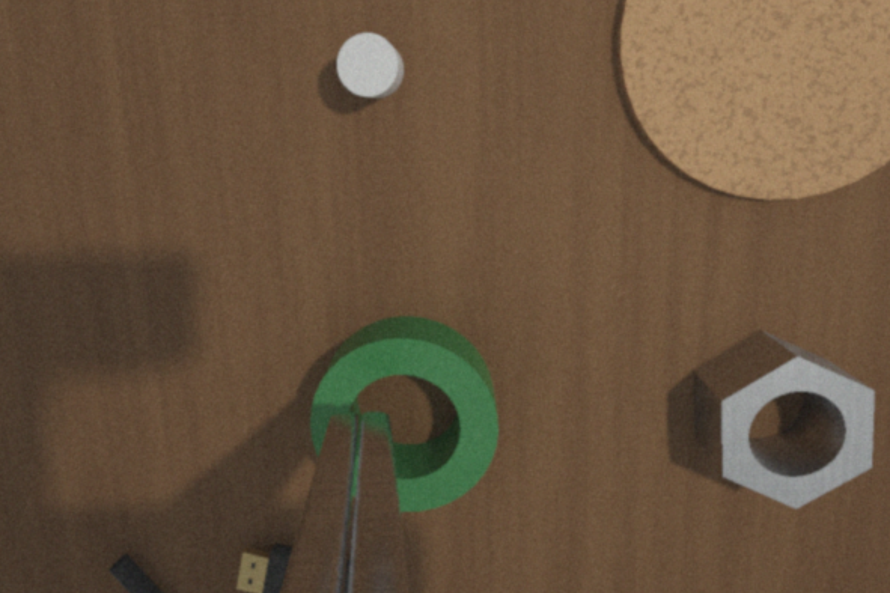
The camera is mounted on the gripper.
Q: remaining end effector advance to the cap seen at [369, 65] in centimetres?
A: 2.2 cm
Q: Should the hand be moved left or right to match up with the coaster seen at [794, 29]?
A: right
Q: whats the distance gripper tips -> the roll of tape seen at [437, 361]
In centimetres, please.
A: 2.7 cm
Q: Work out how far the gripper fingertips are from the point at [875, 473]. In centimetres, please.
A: 15.9 cm
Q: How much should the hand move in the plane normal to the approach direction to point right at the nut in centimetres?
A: 12.6 cm right, then 1.8 cm down
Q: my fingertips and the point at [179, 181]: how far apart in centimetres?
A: 8.8 cm
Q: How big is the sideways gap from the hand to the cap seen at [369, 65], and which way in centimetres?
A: 0.3 cm right
